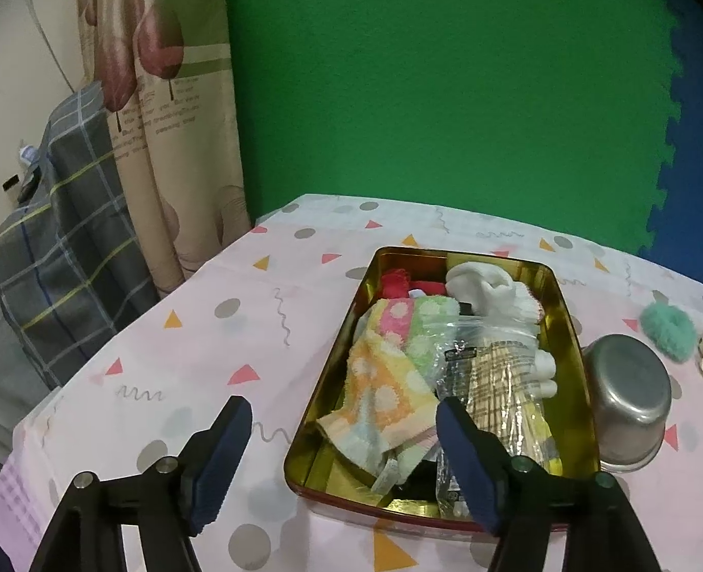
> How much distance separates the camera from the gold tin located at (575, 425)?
It's about 15.0 centimeters away.
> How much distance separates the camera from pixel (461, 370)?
It's about 17.2 centimeters away.
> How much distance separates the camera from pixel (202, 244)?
It's about 48.3 centimeters away.
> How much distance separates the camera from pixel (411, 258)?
It's about 30.2 centimeters away.
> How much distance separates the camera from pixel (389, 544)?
It's about 13.6 centimeters away.
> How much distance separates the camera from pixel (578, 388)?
It's about 16.3 centimeters away.
